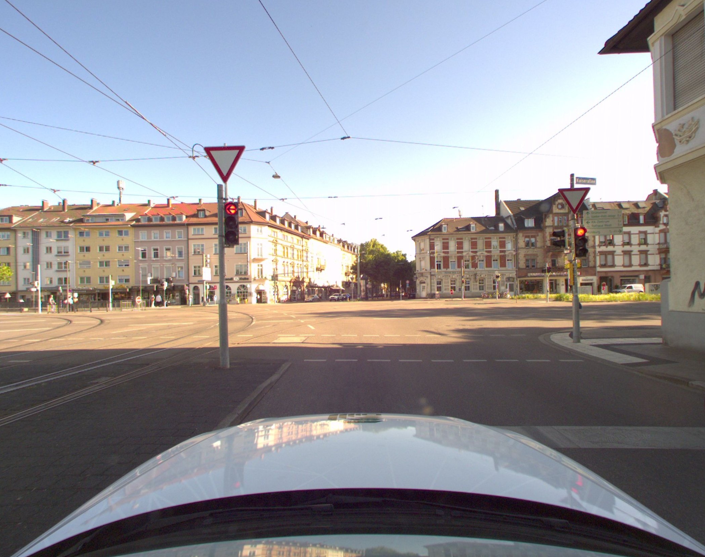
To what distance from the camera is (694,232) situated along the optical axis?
278 inches

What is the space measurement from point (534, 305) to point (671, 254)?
60.6 feet

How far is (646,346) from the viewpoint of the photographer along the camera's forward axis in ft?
25.6

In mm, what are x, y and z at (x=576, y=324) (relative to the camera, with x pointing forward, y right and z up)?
(13237, 9075, -1849)

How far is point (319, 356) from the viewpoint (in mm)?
7360

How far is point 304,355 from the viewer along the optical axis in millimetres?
7481

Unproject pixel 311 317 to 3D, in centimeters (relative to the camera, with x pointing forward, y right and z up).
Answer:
(1804, -228, -214)

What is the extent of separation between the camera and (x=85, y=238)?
5854 cm

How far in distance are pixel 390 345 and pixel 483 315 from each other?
11.0 metres

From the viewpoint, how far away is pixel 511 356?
7.32 meters

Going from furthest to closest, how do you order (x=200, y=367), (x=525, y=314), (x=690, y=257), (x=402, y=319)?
(x=525, y=314) > (x=402, y=319) > (x=690, y=257) > (x=200, y=367)

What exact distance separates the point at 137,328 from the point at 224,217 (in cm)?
1050

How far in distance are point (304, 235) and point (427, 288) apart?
30.6 meters

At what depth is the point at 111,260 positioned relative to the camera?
58344mm

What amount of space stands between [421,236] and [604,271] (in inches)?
1268

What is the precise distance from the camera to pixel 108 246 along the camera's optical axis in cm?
5834

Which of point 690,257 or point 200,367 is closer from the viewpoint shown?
point 200,367

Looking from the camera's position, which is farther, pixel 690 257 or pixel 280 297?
pixel 280 297

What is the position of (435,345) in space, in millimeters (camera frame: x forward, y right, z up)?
(8757, 2243, -1780)

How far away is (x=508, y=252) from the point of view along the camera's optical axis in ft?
188

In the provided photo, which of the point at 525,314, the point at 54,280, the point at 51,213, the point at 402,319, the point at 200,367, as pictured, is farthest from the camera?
the point at 51,213

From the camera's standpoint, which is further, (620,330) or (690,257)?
(620,330)

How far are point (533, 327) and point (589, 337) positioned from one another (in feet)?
9.63
